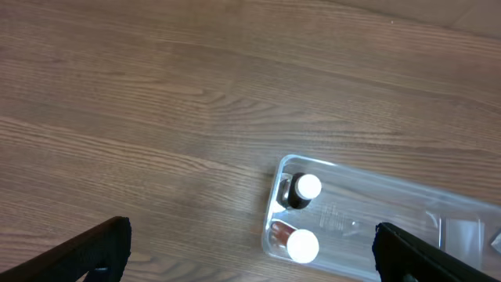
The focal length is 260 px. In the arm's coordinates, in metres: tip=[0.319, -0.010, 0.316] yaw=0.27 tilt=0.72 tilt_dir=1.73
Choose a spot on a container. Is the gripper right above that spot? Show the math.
Container: pixel (364, 198)
Going straight down, the gripper lands at: (231, 215)
Error right in the picture ≈ 0.225 m
Error up in the picture ≈ 0.028 m
Picture right, in the arm's axes = (cos(yaw), sin(yaw)) = (cos(0.27), sin(0.27)) = (0.964, 0.267)
Picture up, in the arm's axes = (-sin(yaw), cos(yaw)) = (-0.267, 0.964)
Move = error right · picture right + error up · picture up = 0.225 · (0.964, 0.267) + 0.028 · (-0.267, 0.964) = (0.209, 0.087) m
Target = tip + move = (0.319, -0.010) + (0.209, 0.087) = (0.528, 0.077) m
Length of the move = √(0.209² + 0.087²) = 0.226 m
Lined up (within 0.02 m)? 0.226 ≥ 0.02, so no
